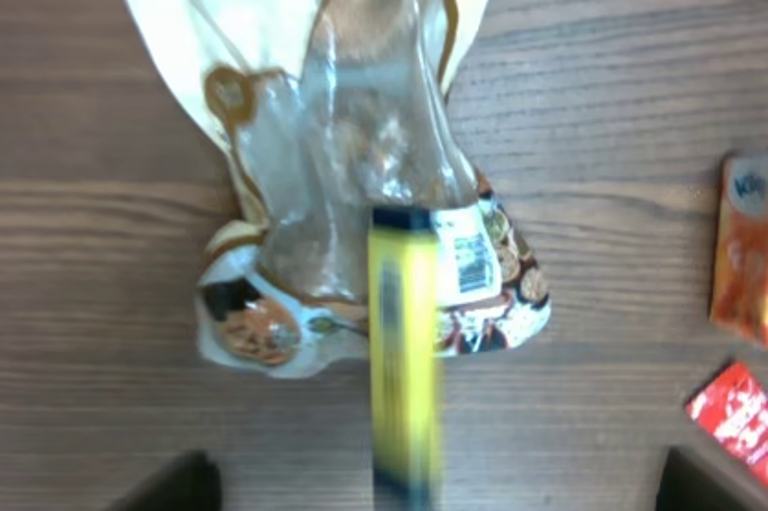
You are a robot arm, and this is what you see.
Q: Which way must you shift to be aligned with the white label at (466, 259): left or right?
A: right
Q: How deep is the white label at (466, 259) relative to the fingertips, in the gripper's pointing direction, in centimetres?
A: about 14.1 cm
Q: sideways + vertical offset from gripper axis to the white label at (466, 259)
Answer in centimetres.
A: right: 1.8 cm, down: 2.6 cm
